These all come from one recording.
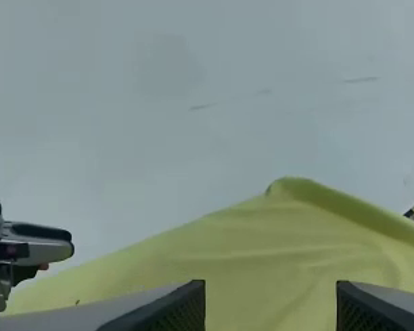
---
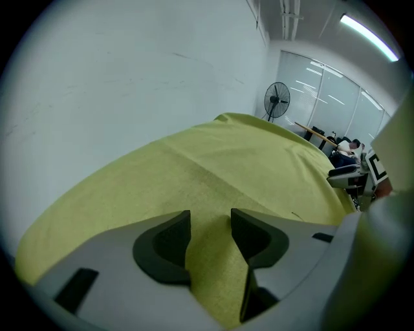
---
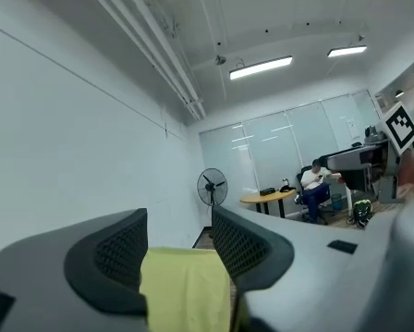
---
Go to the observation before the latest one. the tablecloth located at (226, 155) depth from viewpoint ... 213 mm
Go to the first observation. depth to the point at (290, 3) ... 675 mm
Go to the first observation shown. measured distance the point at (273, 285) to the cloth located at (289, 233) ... 133 mm
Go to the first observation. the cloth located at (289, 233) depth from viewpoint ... 364 mm
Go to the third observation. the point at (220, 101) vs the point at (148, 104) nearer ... the point at (148, 104)
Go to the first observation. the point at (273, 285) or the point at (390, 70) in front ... the point at (273, 285)
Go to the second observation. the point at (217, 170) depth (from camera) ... 176 mm
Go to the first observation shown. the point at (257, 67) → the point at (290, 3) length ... 334 mm
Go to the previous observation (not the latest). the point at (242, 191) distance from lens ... 146 mm
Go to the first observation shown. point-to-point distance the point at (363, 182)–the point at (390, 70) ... 681 mm
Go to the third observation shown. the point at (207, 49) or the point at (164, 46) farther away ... the point at (207, 49)
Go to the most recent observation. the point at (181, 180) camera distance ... 2405 mm
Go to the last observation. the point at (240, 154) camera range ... 3174 mm
